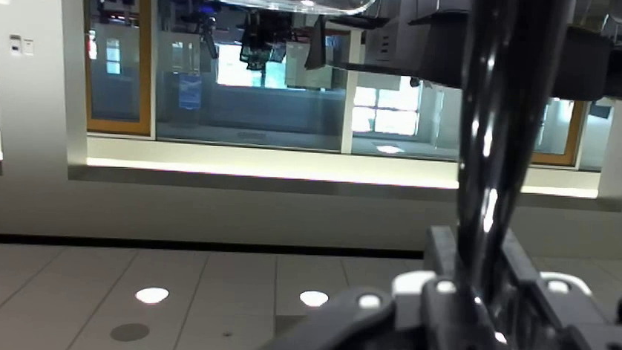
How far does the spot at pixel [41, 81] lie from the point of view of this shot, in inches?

roughly 180.9 inches

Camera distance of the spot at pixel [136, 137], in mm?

roughly 6183 millimeters

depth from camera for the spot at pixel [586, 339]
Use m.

roughly 0.094 meters

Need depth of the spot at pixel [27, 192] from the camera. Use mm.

roughly 4782 millimeters

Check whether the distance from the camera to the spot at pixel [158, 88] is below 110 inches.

no

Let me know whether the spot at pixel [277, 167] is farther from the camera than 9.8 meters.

no

